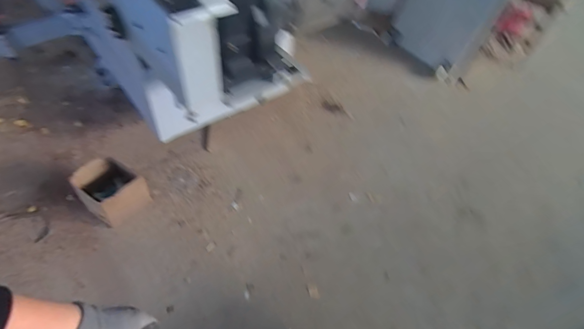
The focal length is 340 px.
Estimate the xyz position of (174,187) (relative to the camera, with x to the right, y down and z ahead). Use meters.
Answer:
(-0.526, 0.104, 1.534)

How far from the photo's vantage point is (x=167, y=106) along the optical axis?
143.9 centimetres

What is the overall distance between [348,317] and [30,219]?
4.235 ft

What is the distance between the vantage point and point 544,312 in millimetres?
1216

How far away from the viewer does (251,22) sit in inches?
39.26

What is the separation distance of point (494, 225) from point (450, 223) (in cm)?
17.4

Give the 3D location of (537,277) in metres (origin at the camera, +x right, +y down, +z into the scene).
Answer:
(0.934, 0.430, 1.305)

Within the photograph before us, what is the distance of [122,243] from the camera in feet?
4.38

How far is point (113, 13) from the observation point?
1129 mm

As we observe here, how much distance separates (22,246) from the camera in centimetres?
130.0

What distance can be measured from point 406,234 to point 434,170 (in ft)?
1.07

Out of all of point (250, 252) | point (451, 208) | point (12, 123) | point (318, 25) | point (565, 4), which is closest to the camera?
point (318, 25)

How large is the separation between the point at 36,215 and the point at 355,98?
1.72 meters

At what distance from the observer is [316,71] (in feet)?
7.25

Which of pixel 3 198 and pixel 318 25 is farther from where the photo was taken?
pixel 3 198

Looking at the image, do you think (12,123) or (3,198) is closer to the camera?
(3,198)

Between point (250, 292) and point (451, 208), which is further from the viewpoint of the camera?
point (451, 208)

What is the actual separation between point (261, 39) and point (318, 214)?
77.2 cm

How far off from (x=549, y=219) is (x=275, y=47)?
1.33 metres

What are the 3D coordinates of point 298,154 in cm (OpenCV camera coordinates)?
(2.9, -4.8, 158.1)

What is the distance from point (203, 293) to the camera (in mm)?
1265

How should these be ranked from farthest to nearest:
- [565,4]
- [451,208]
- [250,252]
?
[565,4] > [451,208] > [250,252]

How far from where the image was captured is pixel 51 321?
37.1 centimetres
